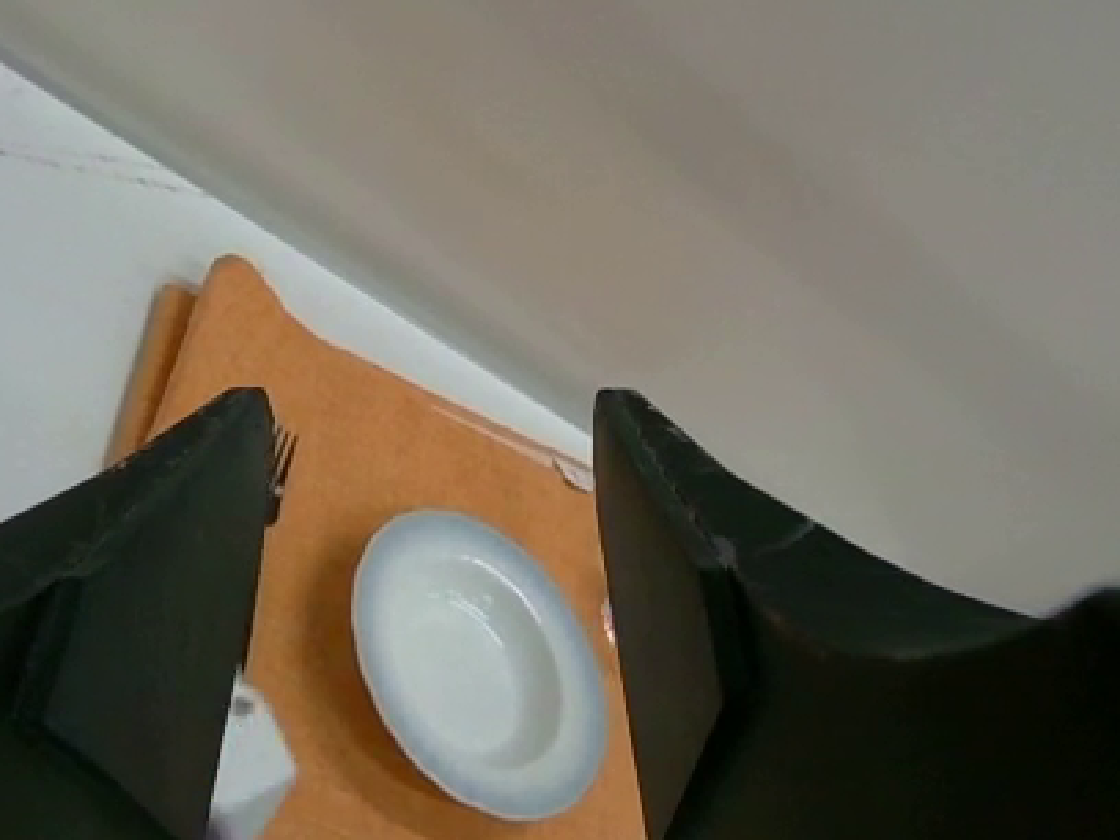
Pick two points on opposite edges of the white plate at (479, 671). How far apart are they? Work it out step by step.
Real size ~ 17.7 cm
Edges: (404, 517), (553, 815)
Apparent size = sqrt((553 - 404)**2 + (815 - 517)**2) = 333 px
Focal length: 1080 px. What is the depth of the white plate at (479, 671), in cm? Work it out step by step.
Depth = focal length * real size / apparent size = 1080 * 17.7 / 333 = 57.4 cm
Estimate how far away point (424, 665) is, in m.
0.598
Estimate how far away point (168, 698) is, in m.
0.100
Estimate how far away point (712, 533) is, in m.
0.092
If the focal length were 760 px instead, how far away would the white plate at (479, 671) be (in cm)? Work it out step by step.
Depth = focal length * real size / apparent size = 760 * 17.7 / 333 = 40.4 cm
